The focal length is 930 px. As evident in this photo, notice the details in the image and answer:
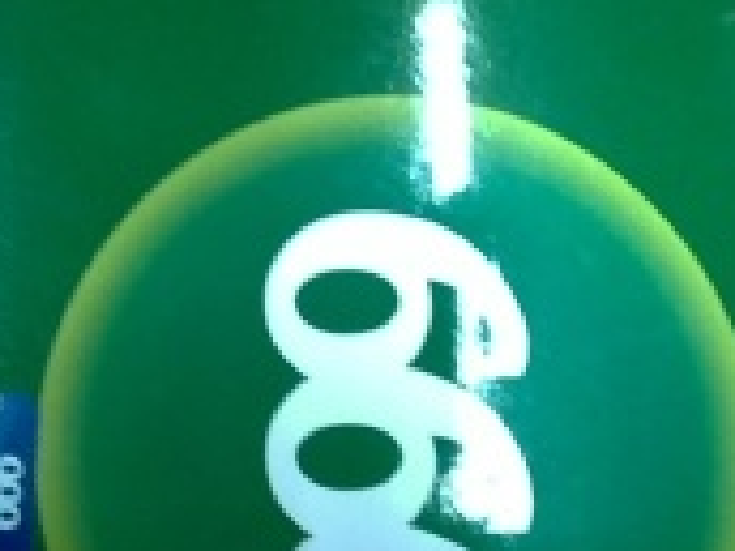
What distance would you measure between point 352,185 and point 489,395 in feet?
0.067

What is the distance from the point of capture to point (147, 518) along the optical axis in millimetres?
74

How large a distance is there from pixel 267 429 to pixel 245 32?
0.033 meters

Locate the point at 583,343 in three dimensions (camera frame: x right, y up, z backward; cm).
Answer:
(1.7, -0.6, -7.8)

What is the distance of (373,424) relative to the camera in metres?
0.076

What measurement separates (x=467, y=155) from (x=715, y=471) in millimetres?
32

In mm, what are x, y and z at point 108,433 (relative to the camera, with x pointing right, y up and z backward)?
(-21, -13, -74)

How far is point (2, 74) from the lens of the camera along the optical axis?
74mm

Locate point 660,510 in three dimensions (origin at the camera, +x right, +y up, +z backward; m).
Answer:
(0.023, -0.019, -0.078)

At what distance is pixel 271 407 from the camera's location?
0.075 meters

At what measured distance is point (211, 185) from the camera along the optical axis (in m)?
0.076

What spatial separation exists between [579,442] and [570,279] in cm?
1.3

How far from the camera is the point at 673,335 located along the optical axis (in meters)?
0.078

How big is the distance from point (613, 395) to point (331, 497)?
0.024m

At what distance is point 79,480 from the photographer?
0.074 meters

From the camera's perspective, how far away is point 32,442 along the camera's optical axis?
0.074 meters

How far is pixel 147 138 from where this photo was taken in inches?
2.97
